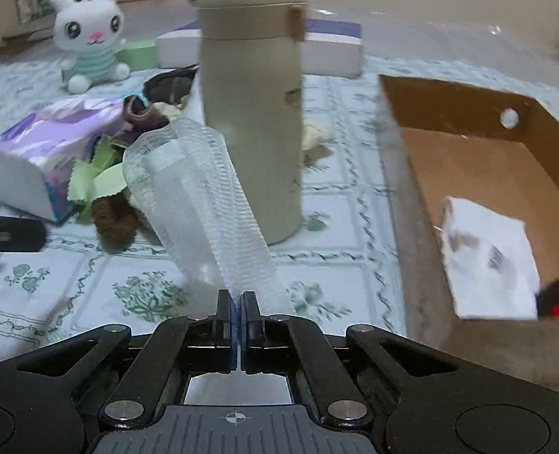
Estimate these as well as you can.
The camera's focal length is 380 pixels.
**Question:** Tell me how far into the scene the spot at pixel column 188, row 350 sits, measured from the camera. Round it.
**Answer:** about 0.09 m

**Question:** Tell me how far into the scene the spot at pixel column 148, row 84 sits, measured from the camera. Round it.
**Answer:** about 0.36 m

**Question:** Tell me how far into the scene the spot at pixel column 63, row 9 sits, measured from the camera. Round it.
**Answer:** about 0.46 m

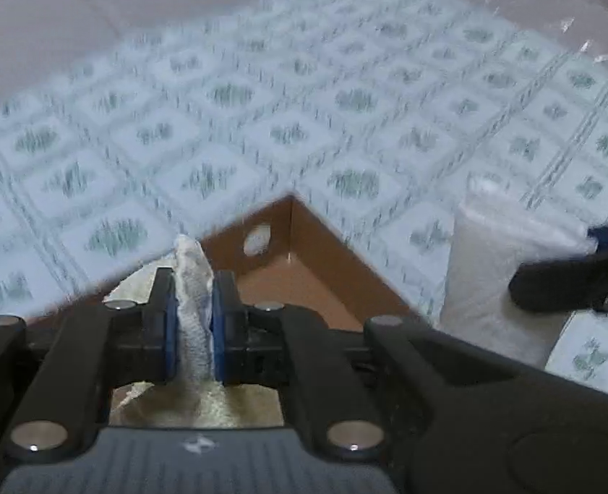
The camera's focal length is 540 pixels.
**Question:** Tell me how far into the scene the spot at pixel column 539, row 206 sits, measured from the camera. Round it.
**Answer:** about 0.48 m

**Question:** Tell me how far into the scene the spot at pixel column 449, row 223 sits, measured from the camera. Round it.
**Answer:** about 0.46 m

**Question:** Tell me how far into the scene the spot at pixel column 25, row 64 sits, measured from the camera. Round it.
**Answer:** about 0.60 m

